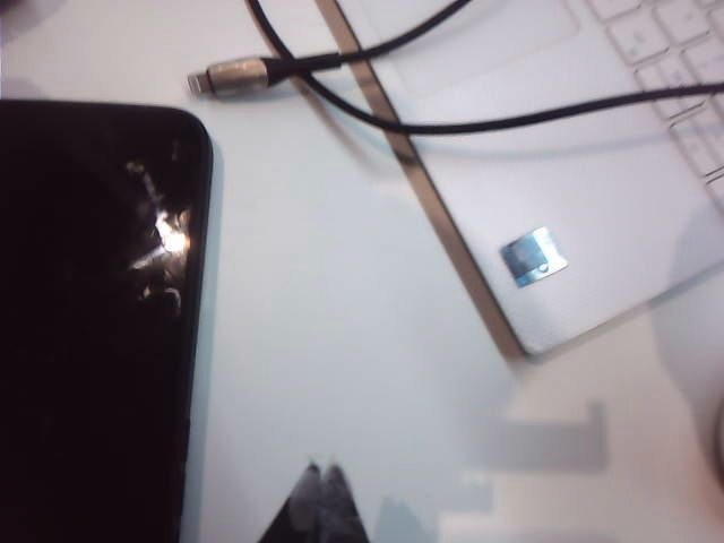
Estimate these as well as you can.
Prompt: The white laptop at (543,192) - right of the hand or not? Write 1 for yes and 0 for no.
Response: 1

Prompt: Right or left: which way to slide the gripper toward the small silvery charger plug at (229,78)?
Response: Left, as far as I can tell.

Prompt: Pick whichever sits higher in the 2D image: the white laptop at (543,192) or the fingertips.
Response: The white laptop at (543,192) is higher in the 2D image.

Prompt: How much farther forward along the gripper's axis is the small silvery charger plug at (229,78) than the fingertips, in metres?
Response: About 0.115m, forward only.

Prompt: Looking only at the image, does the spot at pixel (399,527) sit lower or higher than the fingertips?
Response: In the image, the spot at pixel (399,527) appears lower than the fingertips.

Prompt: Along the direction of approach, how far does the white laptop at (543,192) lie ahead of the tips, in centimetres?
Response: 9.7cm more.

